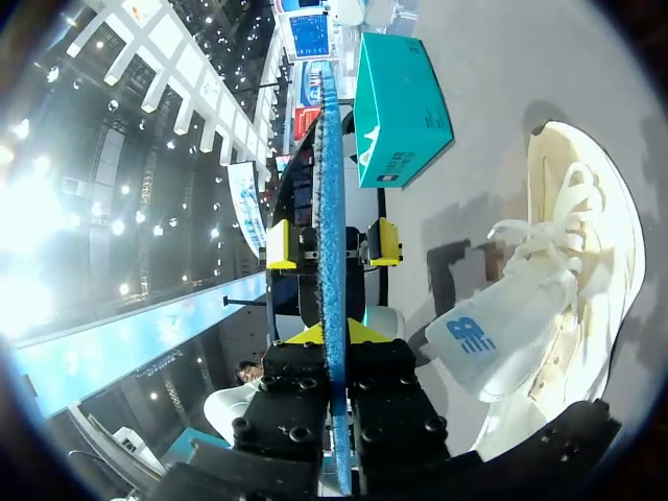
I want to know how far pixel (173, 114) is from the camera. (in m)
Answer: Approx. 3.836 metres.
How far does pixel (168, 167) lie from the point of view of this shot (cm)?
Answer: Approx. 412.4 centimetres.
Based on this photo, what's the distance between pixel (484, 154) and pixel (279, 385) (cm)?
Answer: Approx. 34.1 centimetres.
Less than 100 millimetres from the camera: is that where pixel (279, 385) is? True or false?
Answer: True.
